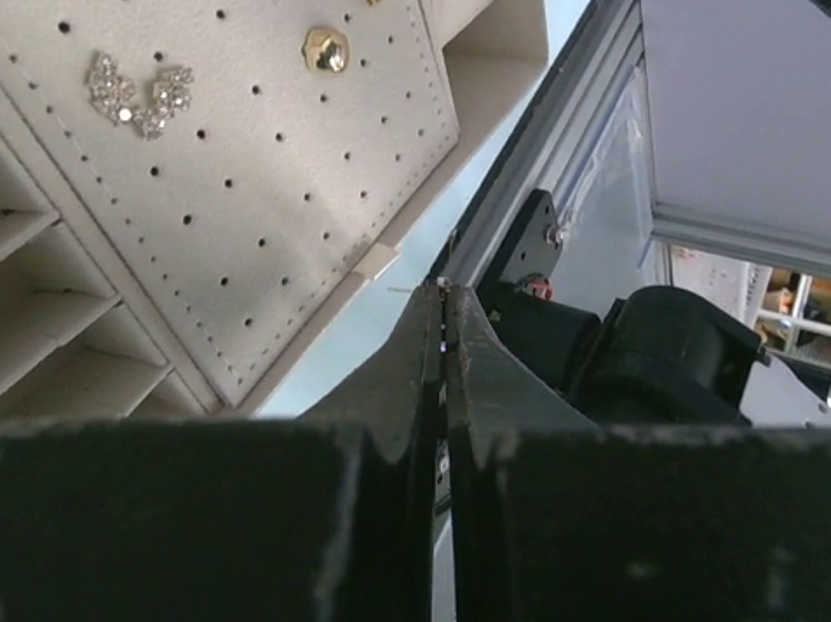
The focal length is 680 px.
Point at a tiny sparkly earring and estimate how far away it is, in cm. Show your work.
Position in the image: (108, 89)
Edge pixels: (89, 89), (188, 107)
Span in the image = sqrt((188 - 89)^2 + (107 - 89)^2) = 101 px
True span: about 1.6 cm
Depth = focal length * true span / span in the image = 680 * 1.6 / 101 = 10.8 cm
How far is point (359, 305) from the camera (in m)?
0.32
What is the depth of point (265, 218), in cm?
14.8
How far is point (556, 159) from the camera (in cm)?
48.4
